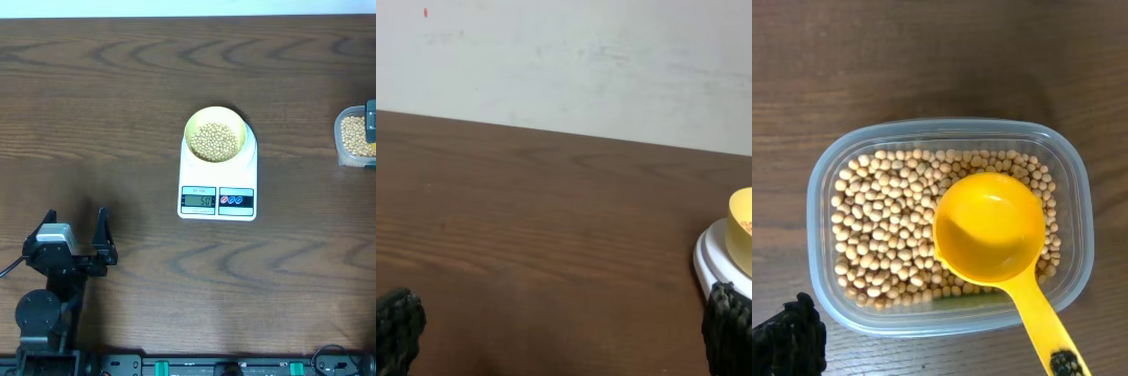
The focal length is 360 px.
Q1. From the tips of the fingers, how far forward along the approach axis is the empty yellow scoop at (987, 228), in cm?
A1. Close to 11 cm.

